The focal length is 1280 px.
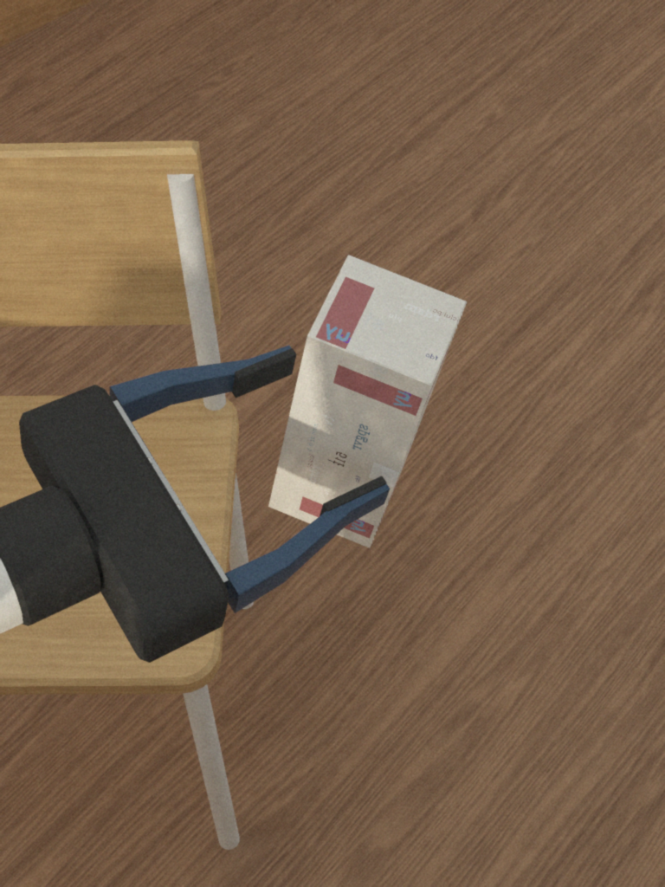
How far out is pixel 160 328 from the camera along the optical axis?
2363 millimetres

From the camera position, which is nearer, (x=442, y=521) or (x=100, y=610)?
(x=100, y=610)

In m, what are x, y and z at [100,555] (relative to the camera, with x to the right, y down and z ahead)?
(-0.125, 0.060, 0.688)

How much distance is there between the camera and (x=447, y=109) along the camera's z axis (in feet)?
9.073

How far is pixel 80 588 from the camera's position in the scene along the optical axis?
691 mm

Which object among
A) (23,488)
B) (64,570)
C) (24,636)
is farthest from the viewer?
(23,488)

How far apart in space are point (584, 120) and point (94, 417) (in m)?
2.208

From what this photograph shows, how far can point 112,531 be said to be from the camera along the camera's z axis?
69.4 centimetres

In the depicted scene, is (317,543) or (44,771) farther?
(44,771)

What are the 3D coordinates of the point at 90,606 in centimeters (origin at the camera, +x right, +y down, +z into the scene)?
(-27.0, 18.2, 143.2)

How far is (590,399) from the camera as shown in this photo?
7.282ft

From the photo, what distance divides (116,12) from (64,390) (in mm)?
1213

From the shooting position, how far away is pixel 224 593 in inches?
27.12

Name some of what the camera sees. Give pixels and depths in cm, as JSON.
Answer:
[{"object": "box", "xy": [362, 390], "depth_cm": 71.6}]

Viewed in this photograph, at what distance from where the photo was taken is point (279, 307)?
2389 mm

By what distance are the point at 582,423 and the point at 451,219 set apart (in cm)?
56.8

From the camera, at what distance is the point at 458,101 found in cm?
278.2

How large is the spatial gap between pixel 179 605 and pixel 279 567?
64 mm
